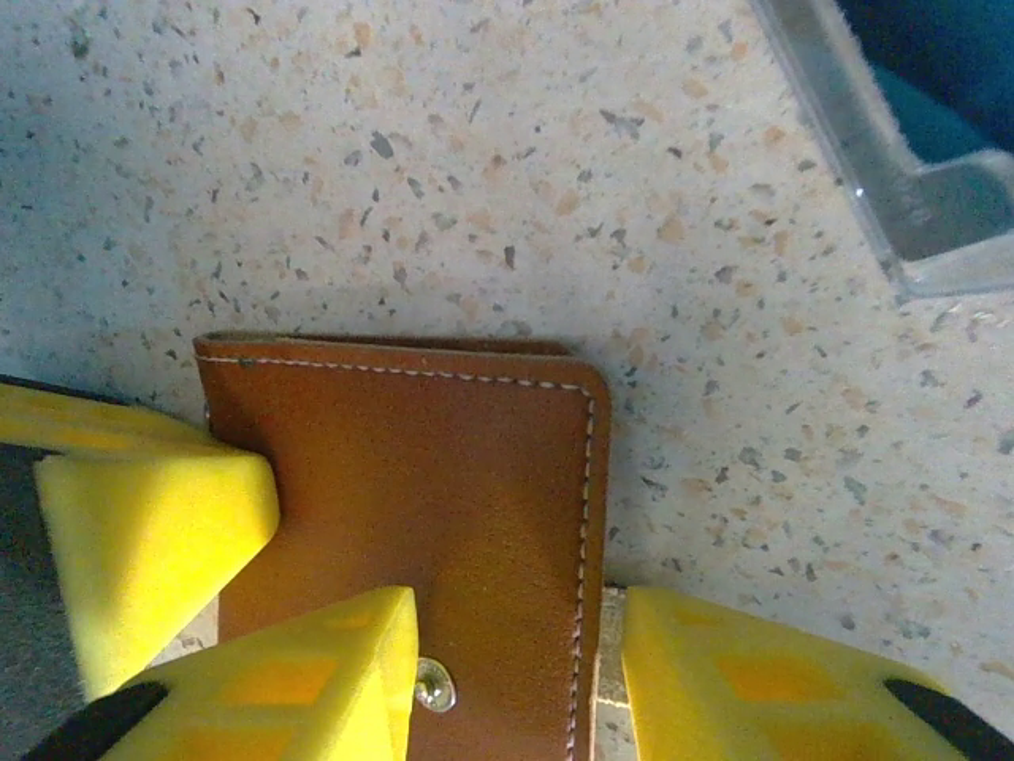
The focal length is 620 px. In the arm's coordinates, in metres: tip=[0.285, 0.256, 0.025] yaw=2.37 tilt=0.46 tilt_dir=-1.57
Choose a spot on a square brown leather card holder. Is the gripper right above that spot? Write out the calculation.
Square brown leather card holder: pixel (438, 466)
Spot straight below the gripper: (533, 595)
Error right in the image: about -0.016 m
Error up in the image: about 0.021 m
Image right, in the arm's axes = (cos(yaw), sin(yaw)) = (cos(2.37), sin(2.37)) = (-0.717, 0.697)
Image up, in the arm's axes = (-sin(yaw), cos(yaw)) = (-0.697, -0.717)
Move = error right * image right + error up * image up = -0.016 * (-0.717, 0.697) + 0.021 * (-0.697, -0.717) = (-0.003, -0.026) m
Target = tip + move = (0.285, 0.256) + (-0.003, -0.026) = (0.282, 0.230) m
Length of the move = sqrt((-0.003)^2 + (-0.026)^2) = 0.026 m
Lined up (within 0.02 m)? 0.026 >= 0.02, so no
